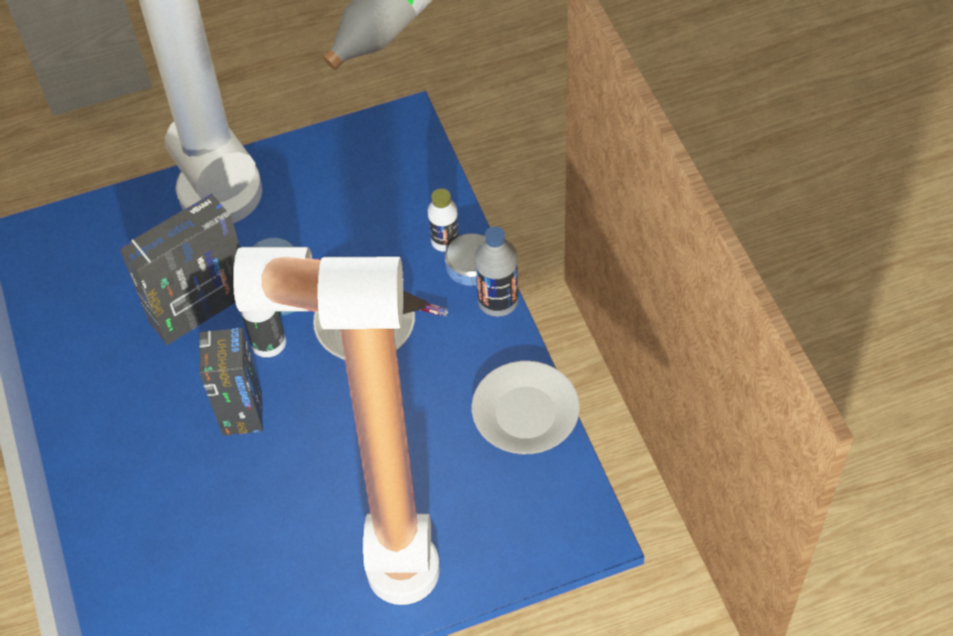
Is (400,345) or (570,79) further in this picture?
(570,79)

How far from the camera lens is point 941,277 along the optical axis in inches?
129.08

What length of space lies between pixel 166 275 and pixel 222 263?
0.336ft

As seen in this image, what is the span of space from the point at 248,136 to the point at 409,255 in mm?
1257

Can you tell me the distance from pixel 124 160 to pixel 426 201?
1.299m

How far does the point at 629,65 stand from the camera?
2.434 meters

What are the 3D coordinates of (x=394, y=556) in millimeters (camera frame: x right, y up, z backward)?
(-111, -321, -2028)

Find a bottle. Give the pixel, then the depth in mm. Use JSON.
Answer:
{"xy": [496, 273], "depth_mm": 2283}

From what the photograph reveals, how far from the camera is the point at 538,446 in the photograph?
2.228m

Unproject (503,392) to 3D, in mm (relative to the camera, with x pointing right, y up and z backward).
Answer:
(42, -113, -2295)

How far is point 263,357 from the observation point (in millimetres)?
2354

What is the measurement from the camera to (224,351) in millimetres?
2145

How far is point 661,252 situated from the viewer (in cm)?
255.3

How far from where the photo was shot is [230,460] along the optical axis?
7.394 feet

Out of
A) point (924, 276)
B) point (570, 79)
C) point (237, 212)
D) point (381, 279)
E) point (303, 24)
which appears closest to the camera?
point (381, 279)

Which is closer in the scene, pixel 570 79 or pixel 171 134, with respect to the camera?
pixel 171 134

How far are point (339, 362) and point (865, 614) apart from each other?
1191mm

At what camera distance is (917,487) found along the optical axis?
3000mm
